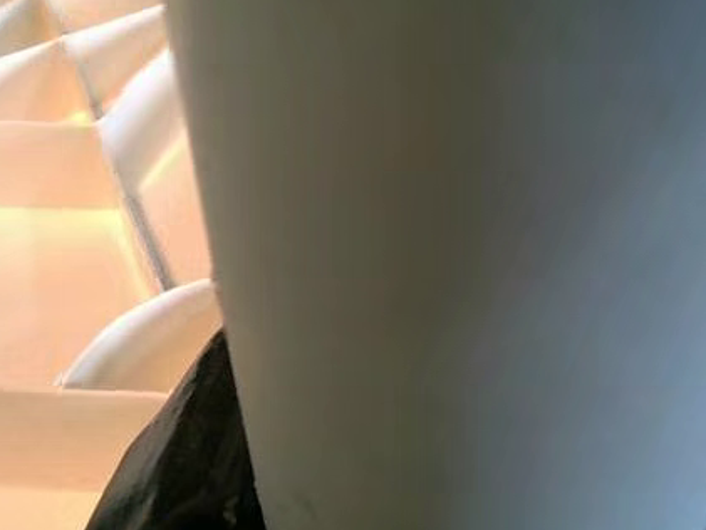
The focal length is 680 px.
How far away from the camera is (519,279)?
48 millimetres

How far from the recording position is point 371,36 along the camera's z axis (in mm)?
42

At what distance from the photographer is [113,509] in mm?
60

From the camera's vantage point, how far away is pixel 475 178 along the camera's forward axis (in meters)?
0.044

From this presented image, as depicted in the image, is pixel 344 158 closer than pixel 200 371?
Yes

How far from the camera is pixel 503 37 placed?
40mm

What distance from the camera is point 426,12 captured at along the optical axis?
4.0 cm

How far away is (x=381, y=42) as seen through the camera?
0.138 ft

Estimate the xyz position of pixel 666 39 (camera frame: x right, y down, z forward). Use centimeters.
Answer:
(1.9, -1.3, 3.9)

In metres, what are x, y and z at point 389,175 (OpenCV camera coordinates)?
(0.003, -0.006, 0.046)

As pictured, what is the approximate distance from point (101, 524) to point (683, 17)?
5.9 centimetres

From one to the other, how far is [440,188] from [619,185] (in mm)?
12

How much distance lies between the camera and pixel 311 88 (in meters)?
0.045

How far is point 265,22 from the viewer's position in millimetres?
44

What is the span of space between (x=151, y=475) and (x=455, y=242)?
0.035m

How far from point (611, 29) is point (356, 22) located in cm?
1.5

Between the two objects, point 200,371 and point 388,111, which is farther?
point 200,371

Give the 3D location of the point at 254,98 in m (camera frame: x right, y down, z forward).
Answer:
(-0.007, -0.012, 0.048)

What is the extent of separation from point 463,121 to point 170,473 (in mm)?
40

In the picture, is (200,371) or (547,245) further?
(200,371)
